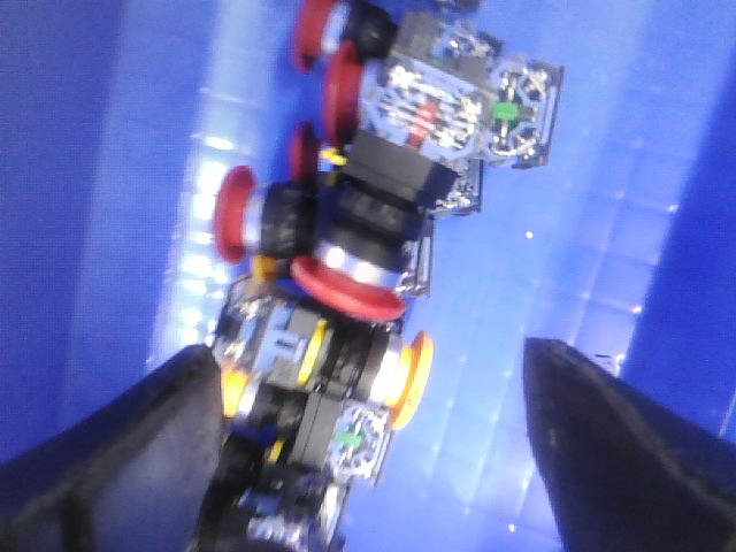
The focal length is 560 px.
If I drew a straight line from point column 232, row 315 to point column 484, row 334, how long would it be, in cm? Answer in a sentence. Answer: The estimated distance from point column 484, row 334 to point column 232, row 315 is 11.3 cm.
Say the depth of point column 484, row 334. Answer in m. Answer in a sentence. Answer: The camera is separated from point column 484, row 334 by 0.253 m.
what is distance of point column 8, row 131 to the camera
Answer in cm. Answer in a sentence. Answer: Relative to the camera, point column 8, row 131 sits at a depth of 21.3 cm.
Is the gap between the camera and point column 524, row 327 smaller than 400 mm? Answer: yes
